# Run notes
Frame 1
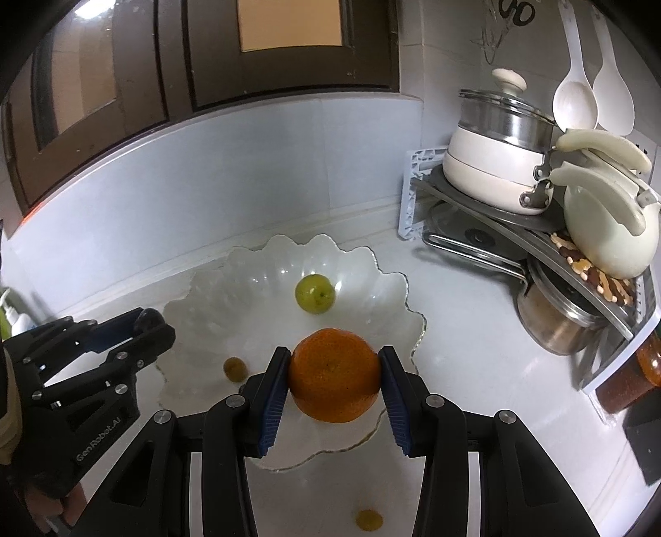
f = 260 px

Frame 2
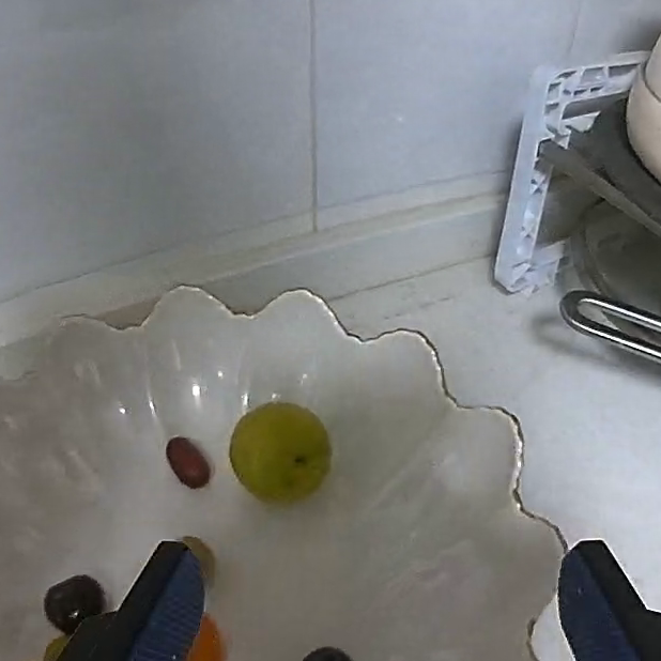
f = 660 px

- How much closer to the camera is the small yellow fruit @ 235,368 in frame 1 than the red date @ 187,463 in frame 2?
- 7.6 cm.
